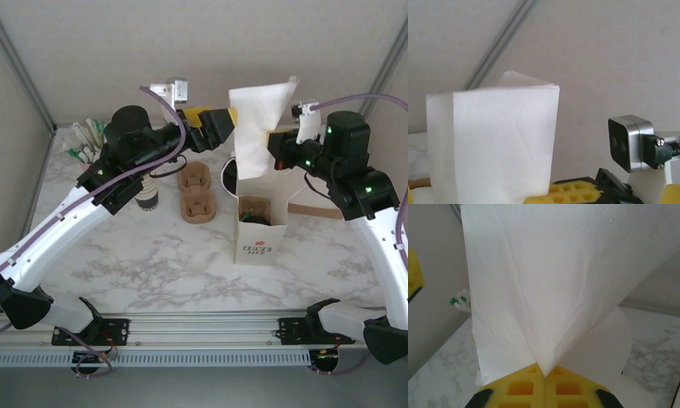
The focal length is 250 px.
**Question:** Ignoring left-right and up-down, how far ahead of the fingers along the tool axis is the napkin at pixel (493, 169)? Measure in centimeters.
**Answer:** 5.6

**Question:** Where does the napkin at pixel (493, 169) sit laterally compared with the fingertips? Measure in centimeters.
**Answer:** left 2.8

